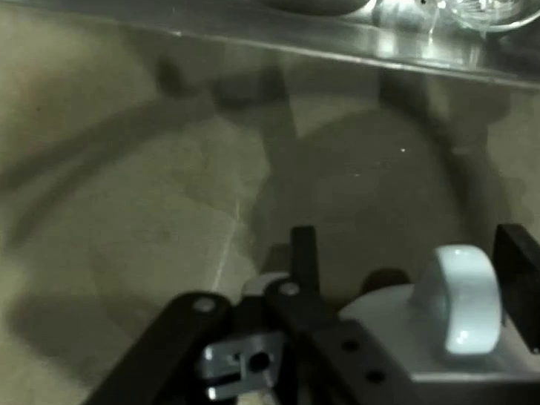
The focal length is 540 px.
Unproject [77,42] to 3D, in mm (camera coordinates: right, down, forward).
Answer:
(-59, -50, 175)

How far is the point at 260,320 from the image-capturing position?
0.397 feet

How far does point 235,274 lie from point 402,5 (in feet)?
0.717

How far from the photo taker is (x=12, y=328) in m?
0.214

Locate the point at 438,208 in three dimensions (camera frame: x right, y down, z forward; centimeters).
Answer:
(5.9, 0.2, 18.7)

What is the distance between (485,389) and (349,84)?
11.0cm

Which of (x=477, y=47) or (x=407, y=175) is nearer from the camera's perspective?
(x=407, y=175)

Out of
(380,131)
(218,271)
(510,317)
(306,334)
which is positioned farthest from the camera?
(218,271)

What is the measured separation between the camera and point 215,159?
186 millimetres

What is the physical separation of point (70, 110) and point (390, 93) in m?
0.104

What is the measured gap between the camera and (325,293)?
20.1 centimetres

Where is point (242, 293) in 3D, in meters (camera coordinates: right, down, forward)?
(-0.010, 0.033, 0.198)

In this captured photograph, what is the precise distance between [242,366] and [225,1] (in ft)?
0.884

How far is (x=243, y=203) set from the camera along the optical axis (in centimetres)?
19.1

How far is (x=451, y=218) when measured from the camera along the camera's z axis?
0.617ft

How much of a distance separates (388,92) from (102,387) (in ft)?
0.408

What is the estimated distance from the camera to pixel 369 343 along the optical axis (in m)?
0.096

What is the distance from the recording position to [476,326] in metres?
0.132

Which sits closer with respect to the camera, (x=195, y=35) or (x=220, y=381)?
(x=220, y=381)

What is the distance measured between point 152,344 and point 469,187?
125 mm

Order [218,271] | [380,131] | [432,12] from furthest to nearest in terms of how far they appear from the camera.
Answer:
1. [432,12]
2. [218,271]
3. [380,131]

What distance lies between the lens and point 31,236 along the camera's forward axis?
20.0 cm

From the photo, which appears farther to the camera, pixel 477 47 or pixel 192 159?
pixel 477 47
